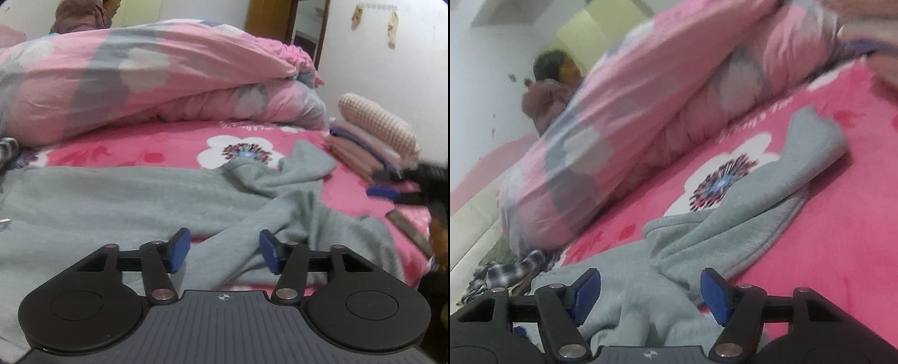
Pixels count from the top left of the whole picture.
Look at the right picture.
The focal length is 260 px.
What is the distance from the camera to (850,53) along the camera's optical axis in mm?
508

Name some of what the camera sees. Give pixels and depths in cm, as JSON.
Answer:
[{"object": "sleeve", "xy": [789, 175], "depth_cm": 28.7}, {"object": "person", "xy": [552, 90], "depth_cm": 99.7}, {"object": "sheet", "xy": [850, 251], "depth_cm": 18.9}]

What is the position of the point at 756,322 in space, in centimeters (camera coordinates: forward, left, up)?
(6.6, -2.4, -3.9)

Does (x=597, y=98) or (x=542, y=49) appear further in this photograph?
(x=542, y=49)

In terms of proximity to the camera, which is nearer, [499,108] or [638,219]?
[638,219]

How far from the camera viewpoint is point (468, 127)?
1.339m

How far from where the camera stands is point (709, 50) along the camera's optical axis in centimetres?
54.3

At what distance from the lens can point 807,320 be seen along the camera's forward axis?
2.57 inches

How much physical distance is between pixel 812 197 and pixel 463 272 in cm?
134.9

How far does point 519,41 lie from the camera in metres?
2.073

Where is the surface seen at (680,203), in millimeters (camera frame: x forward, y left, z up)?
(505, -13, -41)

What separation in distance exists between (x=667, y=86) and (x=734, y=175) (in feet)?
0.823

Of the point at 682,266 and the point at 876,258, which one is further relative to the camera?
the point at 682,266

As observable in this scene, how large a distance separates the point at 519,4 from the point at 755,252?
11.229 ft

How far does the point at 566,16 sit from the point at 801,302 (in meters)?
3.026

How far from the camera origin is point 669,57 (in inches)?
20.65

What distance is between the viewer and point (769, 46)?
0.542 meters

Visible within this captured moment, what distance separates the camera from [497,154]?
4.604 ft
